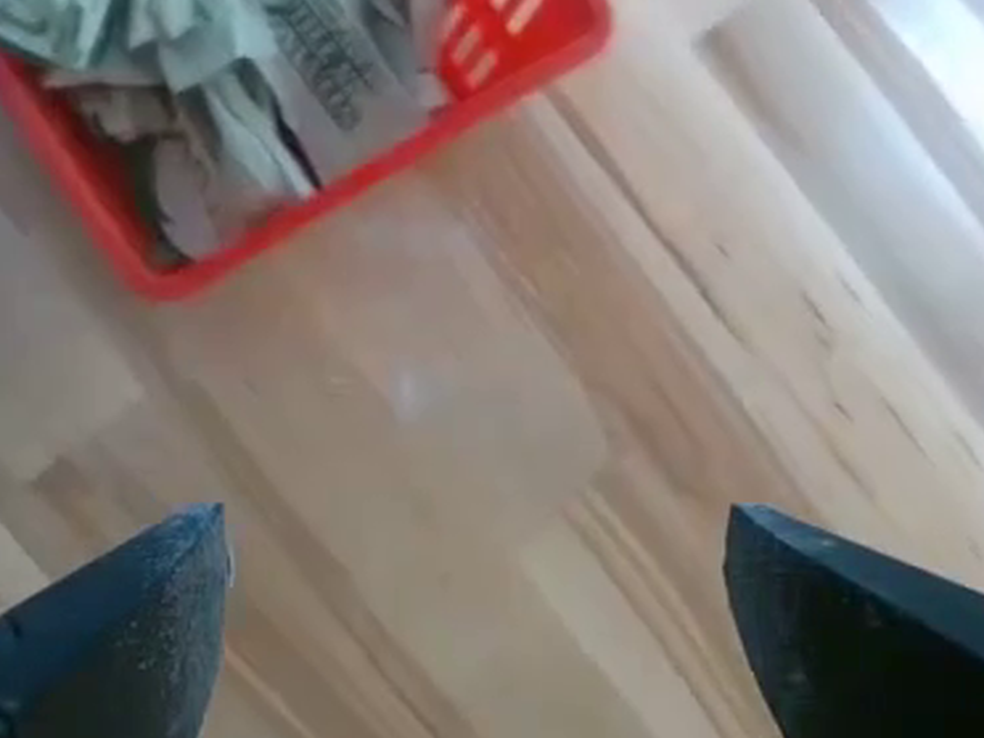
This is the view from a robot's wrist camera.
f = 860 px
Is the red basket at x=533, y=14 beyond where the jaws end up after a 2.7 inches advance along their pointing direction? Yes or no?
Yes.

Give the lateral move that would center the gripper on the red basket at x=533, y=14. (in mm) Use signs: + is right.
17

